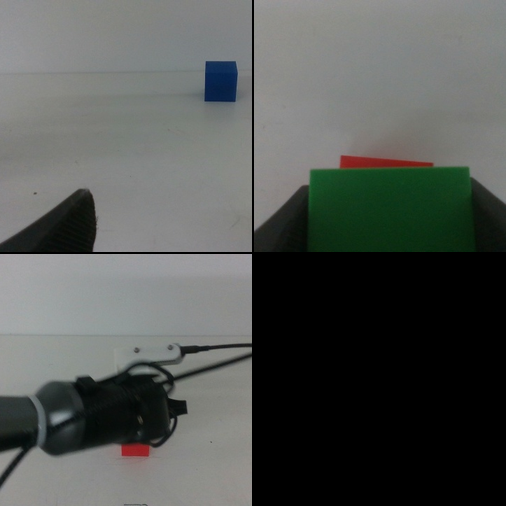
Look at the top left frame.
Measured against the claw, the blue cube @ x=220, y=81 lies right.
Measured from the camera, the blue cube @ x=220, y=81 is 496 mm away.
